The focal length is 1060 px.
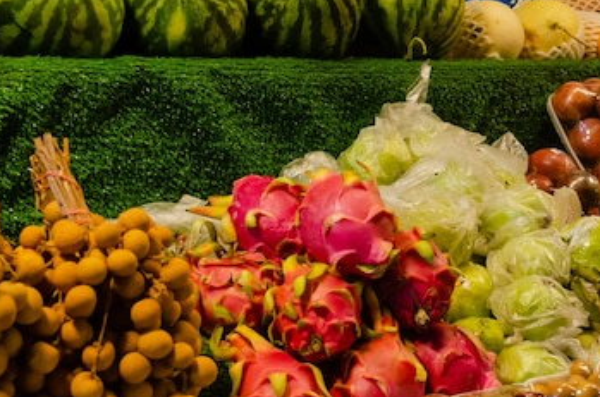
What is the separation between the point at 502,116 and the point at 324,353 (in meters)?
1.34

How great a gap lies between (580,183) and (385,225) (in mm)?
1026

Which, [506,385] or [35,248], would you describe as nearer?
[35,248]

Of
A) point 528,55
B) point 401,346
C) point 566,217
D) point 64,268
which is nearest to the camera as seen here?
point 64,268

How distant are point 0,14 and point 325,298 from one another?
0.94 metres

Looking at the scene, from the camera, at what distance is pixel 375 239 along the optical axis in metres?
1.62

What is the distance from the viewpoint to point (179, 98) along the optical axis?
7.20 ft

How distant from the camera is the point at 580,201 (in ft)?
8.13

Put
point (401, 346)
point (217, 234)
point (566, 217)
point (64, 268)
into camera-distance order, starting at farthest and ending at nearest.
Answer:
point (566, 217)
point (217, 234)
point (401, 346)
point (64, 268)

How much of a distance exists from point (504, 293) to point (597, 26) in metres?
1.43

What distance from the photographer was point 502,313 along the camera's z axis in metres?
2.00

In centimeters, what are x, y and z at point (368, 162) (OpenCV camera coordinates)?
(15, -8, 225)

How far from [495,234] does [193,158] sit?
0.66 m

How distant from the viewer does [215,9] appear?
228 cm

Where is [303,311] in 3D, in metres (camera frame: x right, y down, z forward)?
(0.01, 0.17, 1.60)

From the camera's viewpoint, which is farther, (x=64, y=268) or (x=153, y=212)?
(x=153, y=212)

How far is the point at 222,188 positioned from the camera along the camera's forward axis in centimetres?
231

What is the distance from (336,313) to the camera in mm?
1577

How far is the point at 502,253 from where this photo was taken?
2104 millimetres

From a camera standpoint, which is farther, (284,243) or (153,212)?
(153,212)

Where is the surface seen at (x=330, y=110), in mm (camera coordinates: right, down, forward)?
(71, -201, 2425)

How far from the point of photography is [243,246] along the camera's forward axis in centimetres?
187

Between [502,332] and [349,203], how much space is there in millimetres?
525
